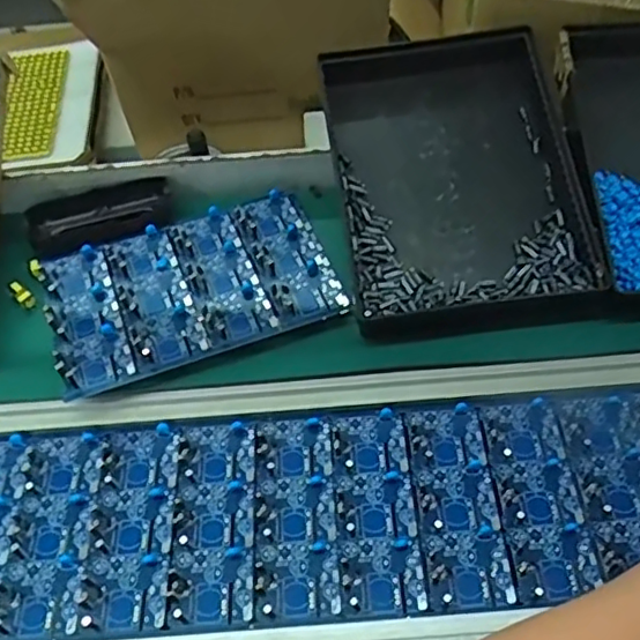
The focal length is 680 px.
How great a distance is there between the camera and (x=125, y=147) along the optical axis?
80.8cm

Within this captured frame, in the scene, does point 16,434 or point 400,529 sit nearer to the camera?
point 400,529

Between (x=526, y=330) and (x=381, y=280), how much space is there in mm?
106

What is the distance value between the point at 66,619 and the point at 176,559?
67mm

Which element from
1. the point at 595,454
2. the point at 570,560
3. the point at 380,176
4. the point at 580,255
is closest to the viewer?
the point at 570,560

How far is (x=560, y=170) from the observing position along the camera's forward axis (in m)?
0.507

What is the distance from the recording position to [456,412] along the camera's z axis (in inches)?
17.64

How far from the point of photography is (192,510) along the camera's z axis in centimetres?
41.6

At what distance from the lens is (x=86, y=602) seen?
384 millimetres

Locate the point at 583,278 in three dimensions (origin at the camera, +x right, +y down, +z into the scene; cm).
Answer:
(18.3, -2.8, 47.1)

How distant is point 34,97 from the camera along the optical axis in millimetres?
830

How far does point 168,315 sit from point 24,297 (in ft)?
0.396

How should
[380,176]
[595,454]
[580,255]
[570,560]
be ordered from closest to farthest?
[570,560]
[595,454]
[580,255]
[380,176]

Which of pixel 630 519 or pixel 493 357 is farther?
pixel 493 357

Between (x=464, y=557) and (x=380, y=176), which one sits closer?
(x=464, y=557)

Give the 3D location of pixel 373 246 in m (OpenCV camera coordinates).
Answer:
(0.039, -0.053, 0.504)

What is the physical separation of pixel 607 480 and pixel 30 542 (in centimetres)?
35.3

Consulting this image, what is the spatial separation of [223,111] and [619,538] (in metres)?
0.587

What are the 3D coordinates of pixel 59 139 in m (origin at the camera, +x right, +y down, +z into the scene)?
(-0.291, -0.201, 0.787)

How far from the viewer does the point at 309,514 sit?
409 millimetres

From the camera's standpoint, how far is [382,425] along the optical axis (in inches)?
17.60

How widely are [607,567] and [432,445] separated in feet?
0.402

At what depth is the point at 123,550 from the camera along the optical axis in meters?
0.402
